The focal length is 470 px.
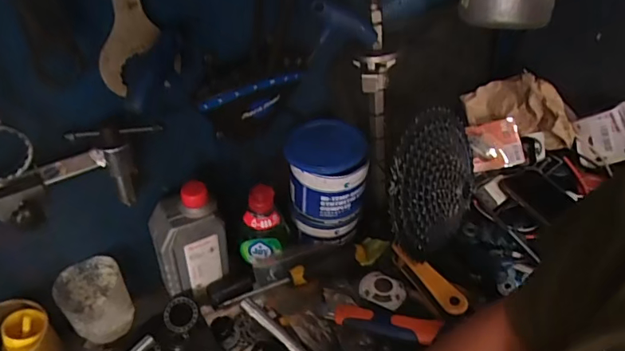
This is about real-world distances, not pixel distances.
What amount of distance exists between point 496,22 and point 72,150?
1.308 feet

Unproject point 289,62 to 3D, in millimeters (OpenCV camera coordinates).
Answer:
(-25, -124, 518)

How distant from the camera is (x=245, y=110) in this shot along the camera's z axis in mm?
520

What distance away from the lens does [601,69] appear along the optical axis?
0.804 meters

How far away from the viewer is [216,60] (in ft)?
1.628

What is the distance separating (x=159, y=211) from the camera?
0.548m

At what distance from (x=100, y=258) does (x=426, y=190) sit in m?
0.395

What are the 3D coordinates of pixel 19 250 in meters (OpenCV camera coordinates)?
(-0.317, 0.081, 0.508)

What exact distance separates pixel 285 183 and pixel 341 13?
0.880 feet

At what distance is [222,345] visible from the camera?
583 mm

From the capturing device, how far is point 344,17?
1.712ft

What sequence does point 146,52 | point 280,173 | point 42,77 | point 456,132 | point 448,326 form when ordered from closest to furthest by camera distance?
point 42,77
point 146,52
point 448,326
point 456,132
point 280,173

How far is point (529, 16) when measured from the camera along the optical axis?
0.969ft

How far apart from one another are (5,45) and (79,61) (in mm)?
55

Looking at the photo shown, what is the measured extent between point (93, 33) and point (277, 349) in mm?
401

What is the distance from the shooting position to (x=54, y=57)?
1.293ft

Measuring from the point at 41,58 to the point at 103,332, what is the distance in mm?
338

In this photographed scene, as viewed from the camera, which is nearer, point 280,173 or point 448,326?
point 448,326

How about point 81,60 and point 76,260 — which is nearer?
point 81,60

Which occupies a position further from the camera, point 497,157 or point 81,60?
point 497,157

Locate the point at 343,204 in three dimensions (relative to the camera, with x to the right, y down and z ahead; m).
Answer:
(0.040, 0.037, 0.596)

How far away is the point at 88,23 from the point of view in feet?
1.337

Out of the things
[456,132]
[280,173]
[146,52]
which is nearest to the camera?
[146,52]
